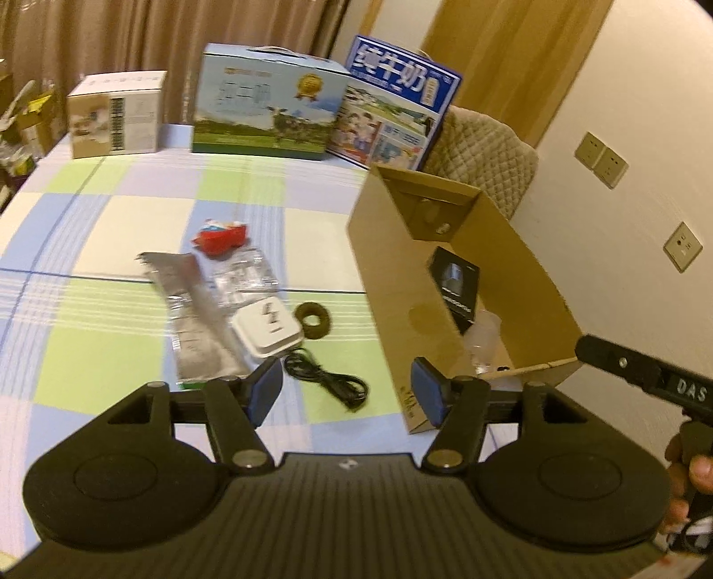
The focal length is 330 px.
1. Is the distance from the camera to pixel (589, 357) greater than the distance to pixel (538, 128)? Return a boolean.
false
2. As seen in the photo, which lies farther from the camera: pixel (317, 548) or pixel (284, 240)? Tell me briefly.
Looks like pixel (284, 240).
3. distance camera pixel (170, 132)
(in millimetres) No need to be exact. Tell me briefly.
Maybe 577 mm.
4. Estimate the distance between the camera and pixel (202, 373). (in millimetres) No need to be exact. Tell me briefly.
Looks like 270 mm.
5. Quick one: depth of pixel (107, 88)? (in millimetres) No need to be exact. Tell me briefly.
Roughly 390 mm.
